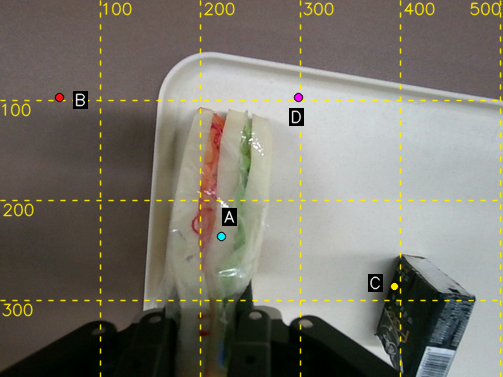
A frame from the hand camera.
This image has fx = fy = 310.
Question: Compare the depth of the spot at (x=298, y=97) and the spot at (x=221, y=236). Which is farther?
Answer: spot at (x=298, y=97)

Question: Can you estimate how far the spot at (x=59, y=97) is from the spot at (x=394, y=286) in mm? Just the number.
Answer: 274

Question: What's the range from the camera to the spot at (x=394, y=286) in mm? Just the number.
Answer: 228

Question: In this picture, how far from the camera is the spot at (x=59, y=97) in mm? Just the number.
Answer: 205

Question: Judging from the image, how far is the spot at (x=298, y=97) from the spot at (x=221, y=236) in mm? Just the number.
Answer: 115

